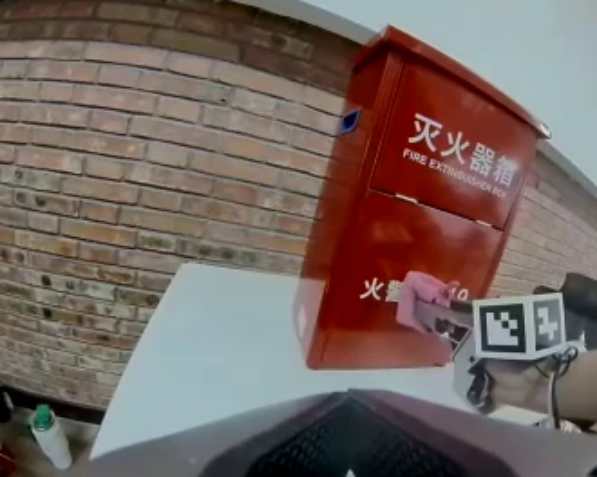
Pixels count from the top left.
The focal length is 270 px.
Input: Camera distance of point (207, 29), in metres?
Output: Approximately 0.614 metres
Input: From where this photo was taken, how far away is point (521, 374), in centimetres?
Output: Approximately 21.2 centimetres
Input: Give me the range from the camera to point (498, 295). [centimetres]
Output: Approximately 103.6 centimetres
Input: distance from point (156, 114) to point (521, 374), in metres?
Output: Approximately 0.882 metres
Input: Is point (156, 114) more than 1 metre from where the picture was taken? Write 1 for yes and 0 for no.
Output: 0
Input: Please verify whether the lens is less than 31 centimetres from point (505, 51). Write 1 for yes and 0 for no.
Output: 0
